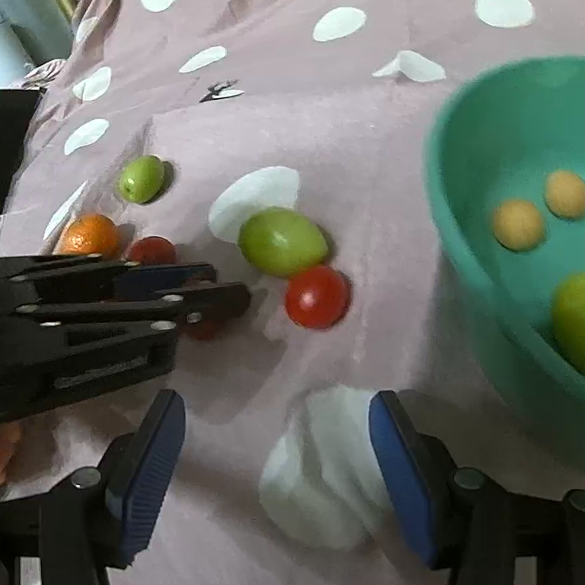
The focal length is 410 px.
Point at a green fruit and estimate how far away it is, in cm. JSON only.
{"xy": [279, 242], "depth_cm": 19.6}
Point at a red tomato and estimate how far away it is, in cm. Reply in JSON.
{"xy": [319, 292], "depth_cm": 17.8}
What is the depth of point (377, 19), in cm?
38.0
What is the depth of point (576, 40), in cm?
26.7
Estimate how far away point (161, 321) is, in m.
0.15
